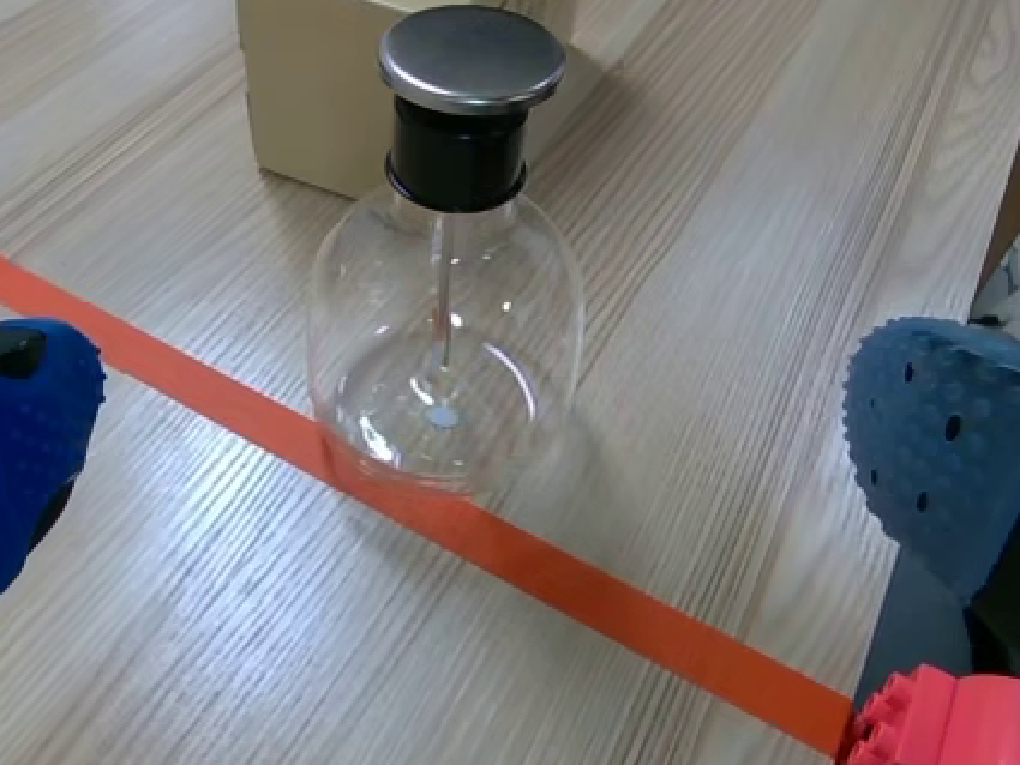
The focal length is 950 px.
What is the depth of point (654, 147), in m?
0.463
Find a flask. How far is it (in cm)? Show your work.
Pixel: (445, 291)
Edges: (320, 249), (567, 249)
Size in pixels = 567 - 320 = 247 px
Actual size ≈ 7.9 cm
Distance = focal length × actual size / size in pixels = 950 × 7.9 / 247 = 30.4 cm
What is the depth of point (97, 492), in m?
0.333
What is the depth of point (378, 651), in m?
0.294
